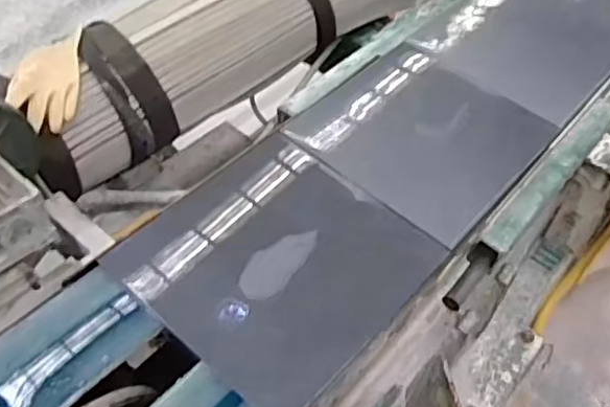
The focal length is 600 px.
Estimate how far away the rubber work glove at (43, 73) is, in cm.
98.8
